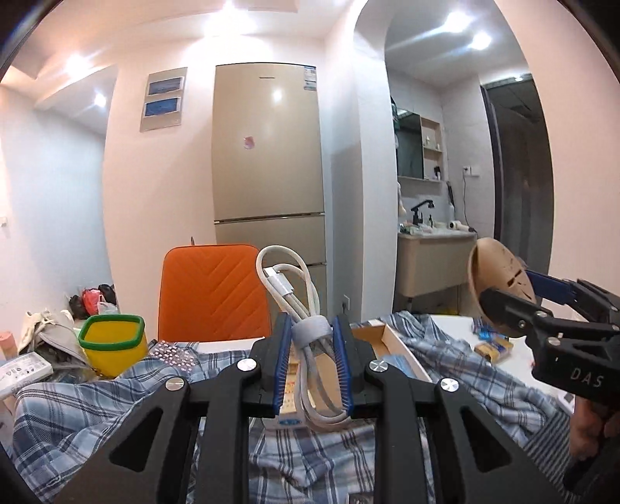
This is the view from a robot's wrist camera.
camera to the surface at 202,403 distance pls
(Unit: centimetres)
I'd say 6.1 cm.
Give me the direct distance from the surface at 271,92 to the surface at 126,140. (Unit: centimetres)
Somewhere around 110.3 cm.
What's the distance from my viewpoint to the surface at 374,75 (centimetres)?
Its depth is about 109.2 cm.
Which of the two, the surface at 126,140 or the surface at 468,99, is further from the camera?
The surface at 468,99 is further away.
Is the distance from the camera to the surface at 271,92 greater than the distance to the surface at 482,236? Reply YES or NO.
NO
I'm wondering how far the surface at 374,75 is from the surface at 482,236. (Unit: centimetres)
My estimate is 150.1 cm.
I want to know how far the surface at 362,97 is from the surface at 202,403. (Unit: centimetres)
Looks like 146.6 cm.
